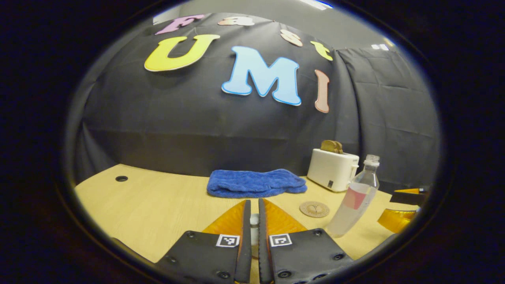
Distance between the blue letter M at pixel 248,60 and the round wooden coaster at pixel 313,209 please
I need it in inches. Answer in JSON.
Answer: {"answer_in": 28}
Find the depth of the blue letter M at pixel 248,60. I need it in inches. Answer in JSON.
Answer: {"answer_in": 19}
